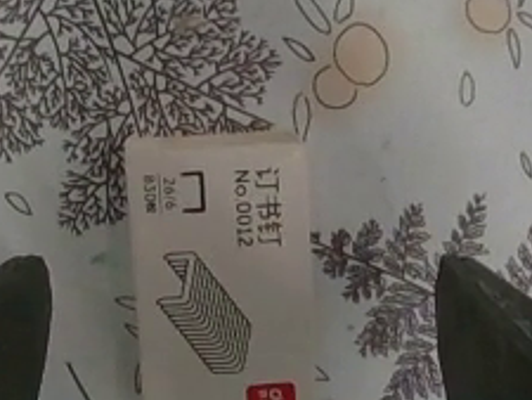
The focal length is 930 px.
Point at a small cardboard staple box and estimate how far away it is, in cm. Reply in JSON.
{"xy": [218, 204], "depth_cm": 15.5}
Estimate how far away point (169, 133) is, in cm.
16.8
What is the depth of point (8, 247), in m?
0.170
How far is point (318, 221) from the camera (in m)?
0.172
